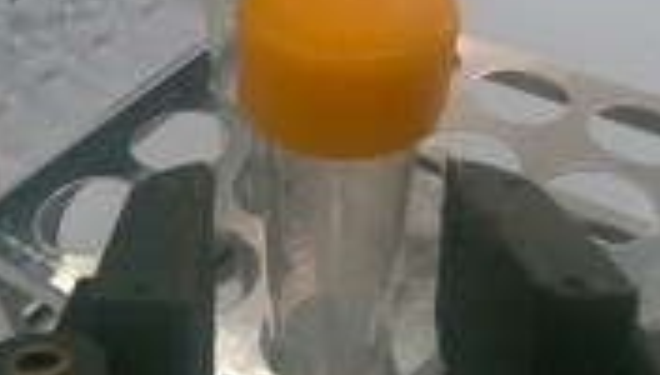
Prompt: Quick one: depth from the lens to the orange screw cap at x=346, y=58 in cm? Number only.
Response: 7.1

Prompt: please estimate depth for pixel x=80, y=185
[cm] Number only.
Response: 14.3

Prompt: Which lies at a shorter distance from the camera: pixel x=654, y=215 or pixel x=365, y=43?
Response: pixel x=365, y=43

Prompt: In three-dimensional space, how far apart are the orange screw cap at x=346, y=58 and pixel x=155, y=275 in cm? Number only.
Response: 2.8

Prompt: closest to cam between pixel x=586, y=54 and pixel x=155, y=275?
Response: pixel x=155, y=275

